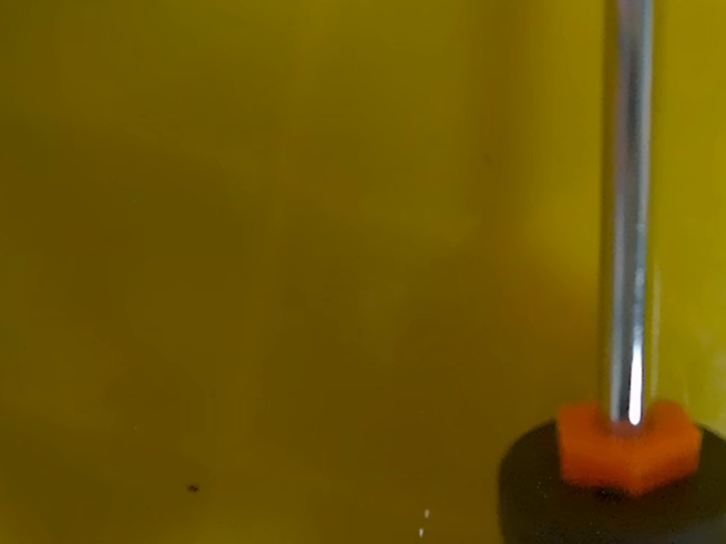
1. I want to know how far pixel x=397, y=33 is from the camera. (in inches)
3.3 in
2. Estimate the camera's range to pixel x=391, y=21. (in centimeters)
8.3 cm
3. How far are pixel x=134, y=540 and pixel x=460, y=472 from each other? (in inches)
1.7 in
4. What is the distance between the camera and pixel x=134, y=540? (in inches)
4.3 in
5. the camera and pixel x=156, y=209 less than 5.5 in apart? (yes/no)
Yes
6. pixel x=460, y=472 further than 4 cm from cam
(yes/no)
Yes
